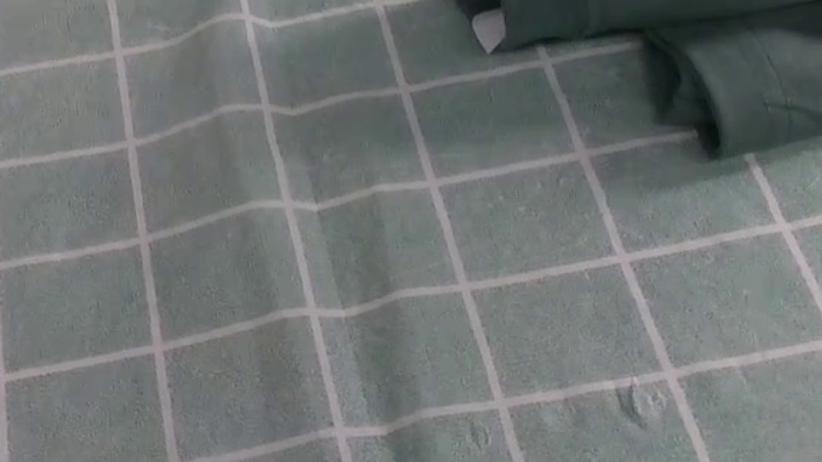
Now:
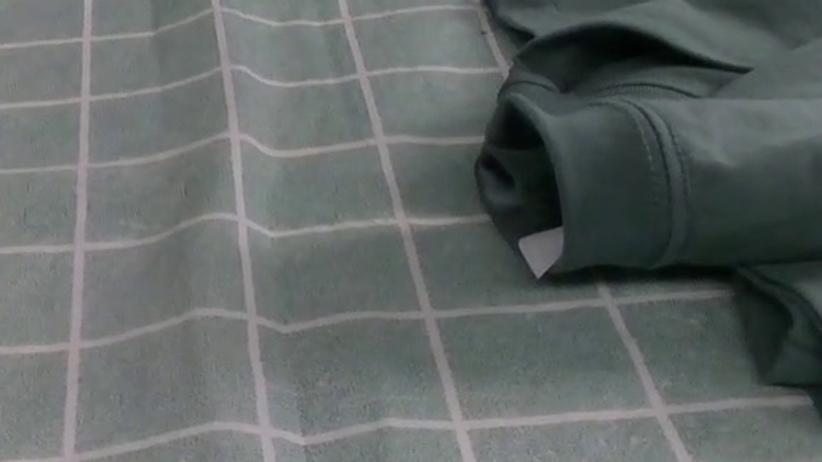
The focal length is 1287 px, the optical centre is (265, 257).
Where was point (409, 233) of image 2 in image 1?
[384, 14]
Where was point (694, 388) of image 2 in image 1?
[608, 132]
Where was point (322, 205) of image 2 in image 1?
out of view
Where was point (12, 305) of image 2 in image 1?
[75, 111]
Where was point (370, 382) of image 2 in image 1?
[363, 153]
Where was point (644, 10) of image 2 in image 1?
out of view
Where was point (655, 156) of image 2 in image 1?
out of view
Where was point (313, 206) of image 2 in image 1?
out of view
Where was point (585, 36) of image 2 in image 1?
out of view
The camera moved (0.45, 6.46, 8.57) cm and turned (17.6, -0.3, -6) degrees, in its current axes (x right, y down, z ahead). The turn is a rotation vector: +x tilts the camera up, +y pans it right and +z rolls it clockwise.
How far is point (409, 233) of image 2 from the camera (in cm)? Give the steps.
Match in image 1: (384, 14)
Lens distortion: small
With the camera's turn undone = (384, 14) rotated by (-17.6, 0.3, 6) degrees = (394, 426)
Shift in y = 426 - 233 = 193 px
Pixels from centre = 426 - 257 = 169 px
Depth = (focal length * move down - pixels from centre * move ahead) / shift = (1287 * 6.46 - 169 * 8.57) / 193 = (8314.02 - 1448.33) / 193 = 6865.69 / 193 = 35.6 cm
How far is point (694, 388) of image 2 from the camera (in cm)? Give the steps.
Match in image 1: (608, 132)
Lens distortion: small
With the camera's turn undone = (608, 132) rotated by (-17.6, 0.3, 6) degrees = (613, 570)
Shift in y = 570 - 388 = 182 px
Pixels from centre = 570 - 257 = 313 px
Depth = (focal length * move down - pixels from centre * move ahead) / shift = (1287 * 6.46 - 313 * 8.57) / 182 = (8314.02 - 2682.41) / 182 = 5631.61 / 182 = 30.9 cm
